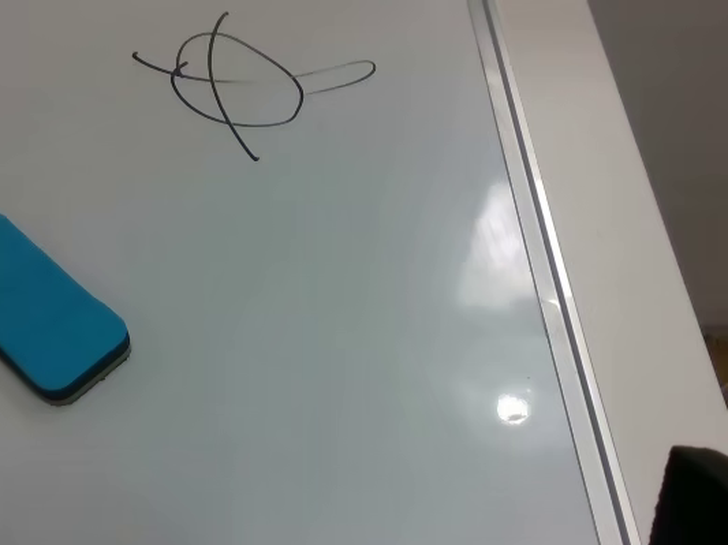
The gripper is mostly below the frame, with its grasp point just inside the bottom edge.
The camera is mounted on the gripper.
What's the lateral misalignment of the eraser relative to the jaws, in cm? left: 13
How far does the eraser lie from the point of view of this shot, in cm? 40
